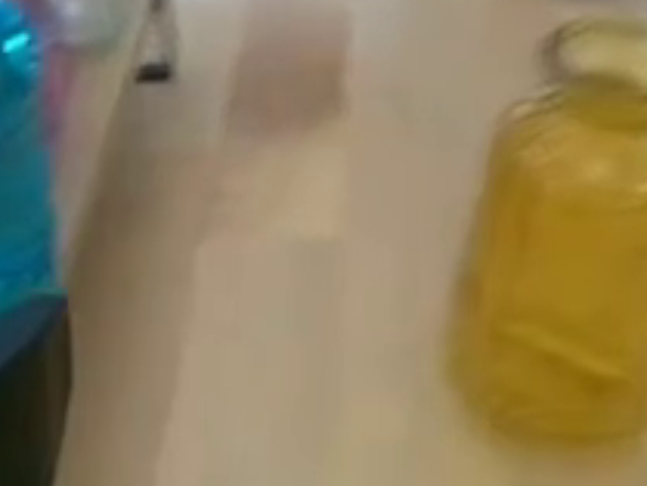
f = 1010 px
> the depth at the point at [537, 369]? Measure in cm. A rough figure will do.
27 cm.
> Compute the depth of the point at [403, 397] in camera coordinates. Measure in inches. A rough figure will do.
12 in.
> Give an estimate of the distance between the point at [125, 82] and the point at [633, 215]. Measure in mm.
182 mm.
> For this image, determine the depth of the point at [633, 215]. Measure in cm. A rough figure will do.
23 cm.
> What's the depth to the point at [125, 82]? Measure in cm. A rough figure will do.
34 cm.
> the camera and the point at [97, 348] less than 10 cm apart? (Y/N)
N.
